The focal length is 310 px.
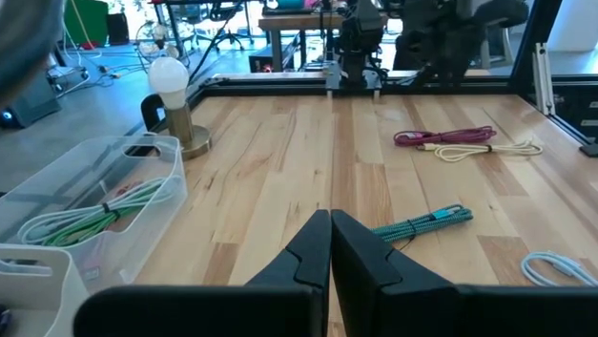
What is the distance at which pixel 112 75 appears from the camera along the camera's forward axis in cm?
398.3

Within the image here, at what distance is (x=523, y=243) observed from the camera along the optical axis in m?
0.327

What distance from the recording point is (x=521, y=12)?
1.350 feet

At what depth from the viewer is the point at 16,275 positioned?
263 mm

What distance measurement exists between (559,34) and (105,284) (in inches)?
187.51

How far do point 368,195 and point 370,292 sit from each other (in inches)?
14.17

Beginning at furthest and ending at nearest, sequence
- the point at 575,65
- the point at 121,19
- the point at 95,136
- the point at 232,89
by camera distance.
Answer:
the point at 121,19 → the point at 575,65 → the point at 95,136 → the point at 232,89

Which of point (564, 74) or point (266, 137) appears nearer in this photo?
point (266, 137)

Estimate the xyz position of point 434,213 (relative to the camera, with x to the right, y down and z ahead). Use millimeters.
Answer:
(157, 52, 356)

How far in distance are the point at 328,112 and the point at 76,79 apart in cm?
424.8

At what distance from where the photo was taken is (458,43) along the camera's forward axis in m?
0.450

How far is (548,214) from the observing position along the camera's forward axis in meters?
0.361

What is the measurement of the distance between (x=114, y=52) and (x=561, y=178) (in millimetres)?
5554

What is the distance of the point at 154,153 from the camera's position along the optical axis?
484mm

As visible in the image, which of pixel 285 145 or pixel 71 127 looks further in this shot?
pixel 71 127

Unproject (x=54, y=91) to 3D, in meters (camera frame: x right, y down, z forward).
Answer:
(-2.694, -0.853, 3.411)

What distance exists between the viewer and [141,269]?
1.083ft

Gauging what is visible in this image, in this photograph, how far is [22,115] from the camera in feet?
9.417

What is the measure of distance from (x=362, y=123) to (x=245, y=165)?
0.244 meters

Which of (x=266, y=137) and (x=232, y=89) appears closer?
(x=266, y=137)

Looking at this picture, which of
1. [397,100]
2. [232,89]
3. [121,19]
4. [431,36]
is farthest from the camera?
[121,19]

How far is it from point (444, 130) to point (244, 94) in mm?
460

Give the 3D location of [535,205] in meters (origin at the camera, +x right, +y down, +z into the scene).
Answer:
(0.293, 0.046, 0.375)
